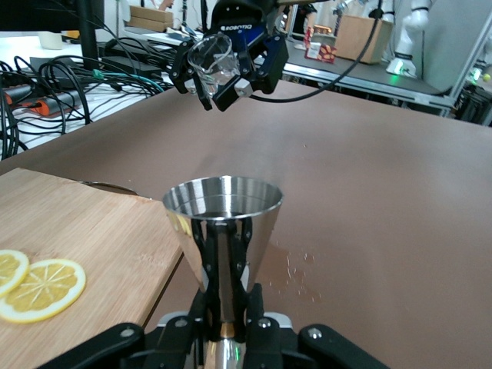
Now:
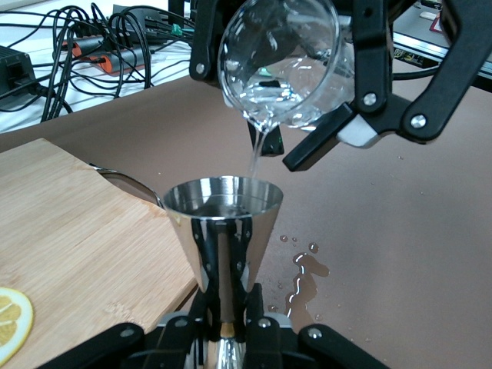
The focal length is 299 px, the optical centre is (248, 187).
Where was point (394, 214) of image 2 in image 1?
[310, 179]
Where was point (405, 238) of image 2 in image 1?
[321, 191]
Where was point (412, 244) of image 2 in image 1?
[326, 194]
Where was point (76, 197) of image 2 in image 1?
[73, 201]
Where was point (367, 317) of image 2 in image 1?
[308, 237]
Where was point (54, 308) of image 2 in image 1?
[96, 265]
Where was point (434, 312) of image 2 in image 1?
[348, 226]
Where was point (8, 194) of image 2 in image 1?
[13, 208]
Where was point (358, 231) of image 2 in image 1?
[289, 192]
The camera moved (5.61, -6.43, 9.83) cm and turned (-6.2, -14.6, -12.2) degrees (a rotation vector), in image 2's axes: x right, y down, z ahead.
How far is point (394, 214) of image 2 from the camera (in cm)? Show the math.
In image 1: (310, 179)
Lens distortion: small
Corrected for the turn = (310, 179) rotated by (6.2, 14.6, 12.2) degrees = (400, 168)
Parallax in y = 168 − 214 = -46 px
Pixels from centre = 168 − 187 = -19 px
Depth = (focal length × move down − pixels from centre × move ahead) / parallax = (299 × (-6.43) − (-19) × 9.83) / (-46) = (-1922.57 − (-186.77)) / (-46) = -1735.8 / (-46) = 37.7 cm
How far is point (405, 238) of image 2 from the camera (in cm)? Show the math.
In image 1: (321, 191)
Lens distortion: small
Corrected for the turn = (321, 191) rotated by (6.2, 14.6, 12.2) degrees = (410, 183)
Parallax in y = 183 − 238 = -55 px
Pixels from centre = 183 − 187 = -4 px
Depth = (focal length × move down − pixels from centre × move ahead) / parallax = (299 × (-6.43) − (-4) × 9.83) / (-55) = (-1922.57 − (-39.32)) / (-55) = -1883.25 / (-55) = 34.2 cm
